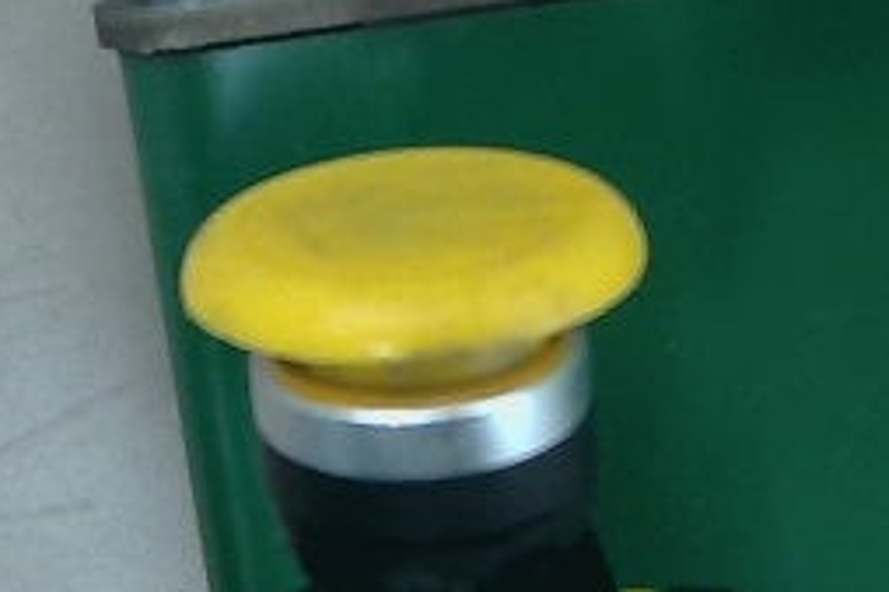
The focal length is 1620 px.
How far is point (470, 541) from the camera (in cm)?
13.4
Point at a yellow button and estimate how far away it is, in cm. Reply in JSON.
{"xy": [425, 264], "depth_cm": 13.1}
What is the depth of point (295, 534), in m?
0.14
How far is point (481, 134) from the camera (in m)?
0.20
